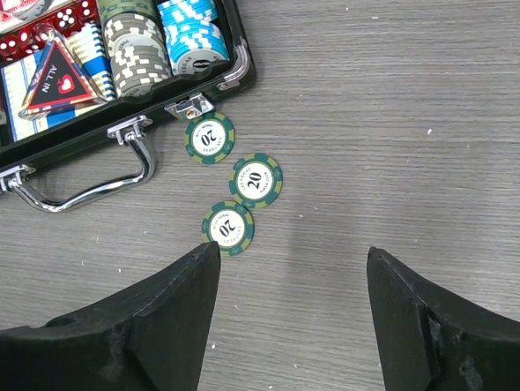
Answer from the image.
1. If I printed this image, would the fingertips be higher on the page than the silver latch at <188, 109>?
no
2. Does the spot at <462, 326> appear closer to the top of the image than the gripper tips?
no
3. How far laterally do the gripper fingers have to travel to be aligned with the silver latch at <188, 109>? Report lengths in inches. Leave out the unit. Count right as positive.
-2.9
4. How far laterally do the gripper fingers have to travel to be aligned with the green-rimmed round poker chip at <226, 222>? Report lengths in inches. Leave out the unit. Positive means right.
-1.9
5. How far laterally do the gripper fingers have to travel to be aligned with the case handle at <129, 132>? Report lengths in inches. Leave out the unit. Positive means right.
-4.6
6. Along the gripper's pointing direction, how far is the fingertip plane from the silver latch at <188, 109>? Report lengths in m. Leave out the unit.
0.139
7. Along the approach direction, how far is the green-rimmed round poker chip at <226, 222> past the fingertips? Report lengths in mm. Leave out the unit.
88
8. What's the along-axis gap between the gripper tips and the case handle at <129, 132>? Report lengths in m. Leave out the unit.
0.130
